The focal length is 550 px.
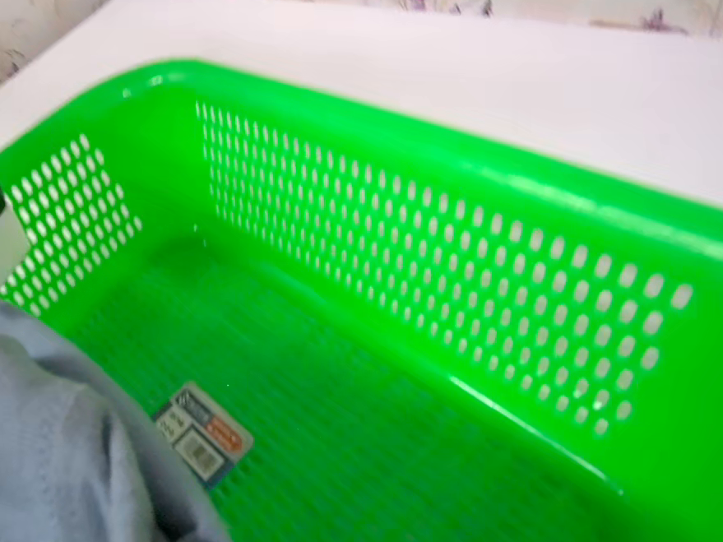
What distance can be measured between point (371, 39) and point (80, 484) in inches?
18.14

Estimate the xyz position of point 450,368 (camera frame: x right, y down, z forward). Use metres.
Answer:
(0.038, 0.043, 0.278)

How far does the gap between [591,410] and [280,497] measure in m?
0.128

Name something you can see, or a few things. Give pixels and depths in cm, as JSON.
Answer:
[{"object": "sticker", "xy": [206, 434], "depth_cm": 26.2}]

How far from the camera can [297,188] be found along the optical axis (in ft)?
0.945

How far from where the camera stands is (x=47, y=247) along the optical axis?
290mm

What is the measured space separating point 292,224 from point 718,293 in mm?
174

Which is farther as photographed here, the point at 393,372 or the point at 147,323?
the point at 147,323

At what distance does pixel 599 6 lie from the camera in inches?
19.08

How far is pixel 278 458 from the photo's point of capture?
0.257m

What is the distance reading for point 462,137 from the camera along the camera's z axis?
0.767 feet

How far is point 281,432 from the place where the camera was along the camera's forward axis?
26.6 centimetres

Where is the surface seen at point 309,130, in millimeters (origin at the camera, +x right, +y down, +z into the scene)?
(-26, -60, 267)

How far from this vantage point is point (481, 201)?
0.231 m

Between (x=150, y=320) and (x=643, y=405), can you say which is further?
(x=150, y=320)

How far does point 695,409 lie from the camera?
21.5cm

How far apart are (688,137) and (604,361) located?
193 millimetres

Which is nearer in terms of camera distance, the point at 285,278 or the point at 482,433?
the point at 482,433
